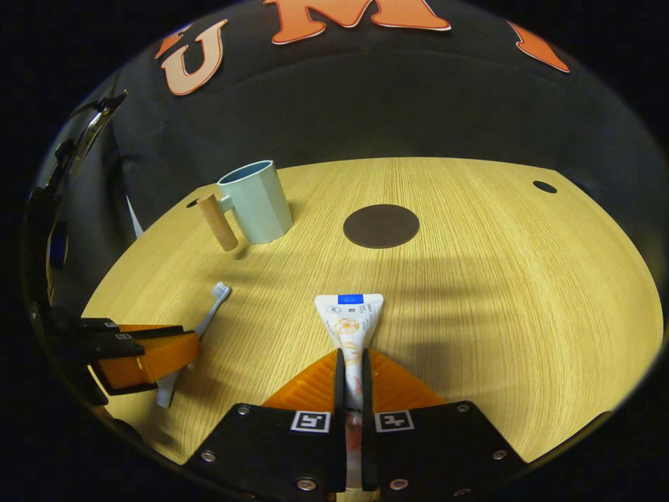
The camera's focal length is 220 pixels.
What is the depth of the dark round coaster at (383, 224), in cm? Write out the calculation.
True size ≈ 9.0 cm
Opposite edges: (343, 226), (419, 226)
Size in pixels = 419 - 343 = 76 px
Depth = focal length * true size / size in pixels = 220 * 9.0 / 76 = 26.1 cm
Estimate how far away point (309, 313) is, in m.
0.185
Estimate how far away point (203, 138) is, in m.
0.449
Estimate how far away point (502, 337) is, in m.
0.133
